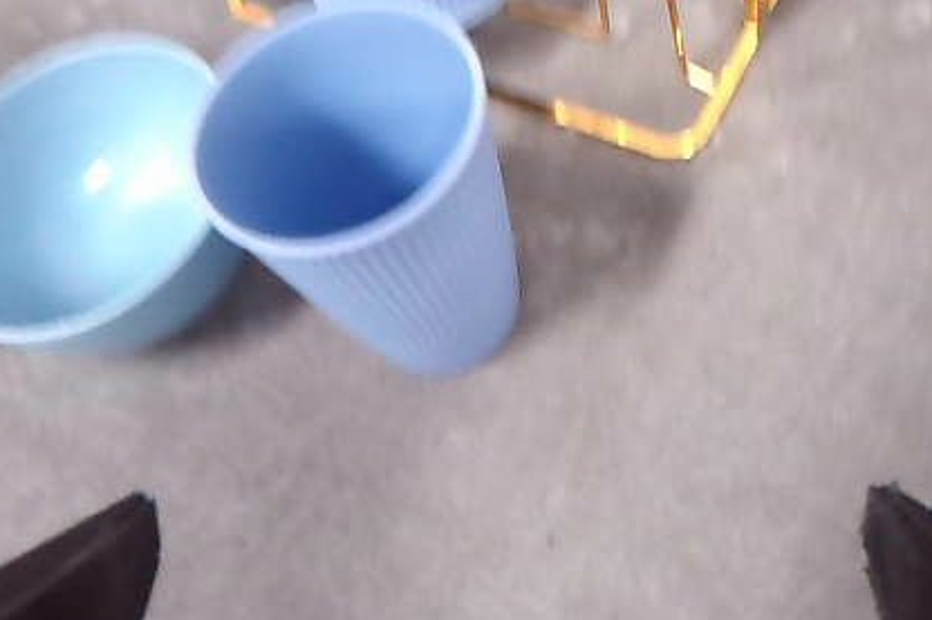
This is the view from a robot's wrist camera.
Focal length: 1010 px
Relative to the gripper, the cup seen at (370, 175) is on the left.
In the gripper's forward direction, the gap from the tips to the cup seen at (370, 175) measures 223 mm.
